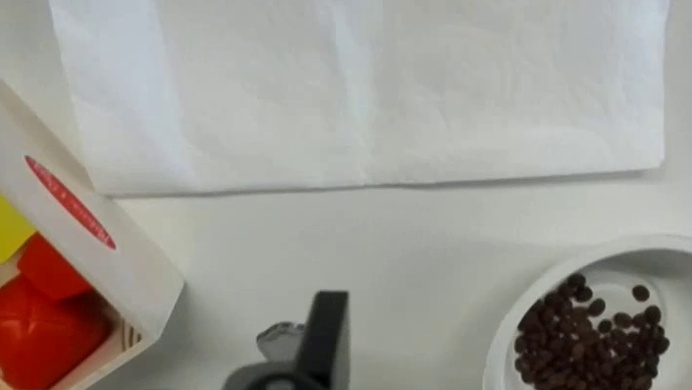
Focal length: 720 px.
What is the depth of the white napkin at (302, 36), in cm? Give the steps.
Physical size ≈ 28.0 cm
Edge pixels: (58, 36), (663, 36)
Size in pixels = 663 − 58 = 605 px
Depth = focal length × physical size / size in pixels = 720 × 28.0 / 605 = 33.3 cm
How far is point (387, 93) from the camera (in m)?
0.34
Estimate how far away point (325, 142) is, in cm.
35.2
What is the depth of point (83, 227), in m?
0.32
